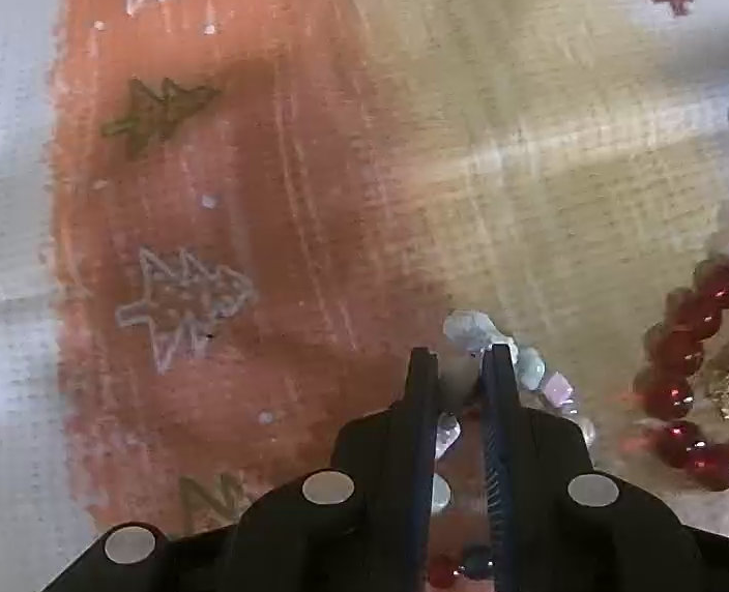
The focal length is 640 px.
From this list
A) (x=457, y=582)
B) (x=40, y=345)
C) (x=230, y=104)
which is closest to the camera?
(x=457, y=582)

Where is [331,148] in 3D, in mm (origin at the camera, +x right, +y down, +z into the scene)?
(-10, -44, 189)

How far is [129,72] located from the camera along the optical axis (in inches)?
7.96

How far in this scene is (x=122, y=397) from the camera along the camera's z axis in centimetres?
17.0

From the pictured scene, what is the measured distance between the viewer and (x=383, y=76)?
0.196 meters

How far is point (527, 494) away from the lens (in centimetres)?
7.8

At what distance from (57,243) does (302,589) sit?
0.156 meters

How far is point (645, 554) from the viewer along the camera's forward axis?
0.062 metres

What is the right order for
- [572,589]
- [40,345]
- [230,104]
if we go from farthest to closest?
[230,104], [40,345], [572,589]

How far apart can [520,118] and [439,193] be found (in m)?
0.036

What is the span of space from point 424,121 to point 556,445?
0.128m

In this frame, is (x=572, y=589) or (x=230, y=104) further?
(x=230, y=104)

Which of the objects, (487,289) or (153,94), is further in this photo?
(153,94)

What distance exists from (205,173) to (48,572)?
129 millimetres

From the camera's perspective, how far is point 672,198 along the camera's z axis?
177mm

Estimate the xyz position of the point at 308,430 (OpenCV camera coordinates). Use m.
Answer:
(-0.016, 0.036, 0.167)

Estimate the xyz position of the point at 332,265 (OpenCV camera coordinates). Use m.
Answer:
(-0.009, -0.009, 0.180)

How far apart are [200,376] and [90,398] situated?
0.034 metres

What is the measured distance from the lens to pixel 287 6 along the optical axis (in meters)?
0.208

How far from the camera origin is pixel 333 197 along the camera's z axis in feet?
0.607

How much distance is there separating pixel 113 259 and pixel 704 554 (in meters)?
0.171

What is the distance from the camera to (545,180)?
182 mm

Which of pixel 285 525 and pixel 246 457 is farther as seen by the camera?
pixel 246 457
